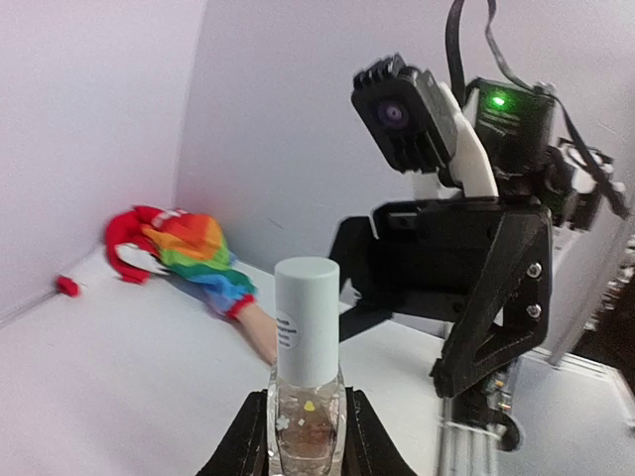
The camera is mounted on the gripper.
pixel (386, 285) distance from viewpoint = 19.8 centimetres
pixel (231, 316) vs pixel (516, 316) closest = Pixel (516, 316)
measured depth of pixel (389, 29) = 57.3 centimetres
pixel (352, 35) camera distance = 60.0 centimetres
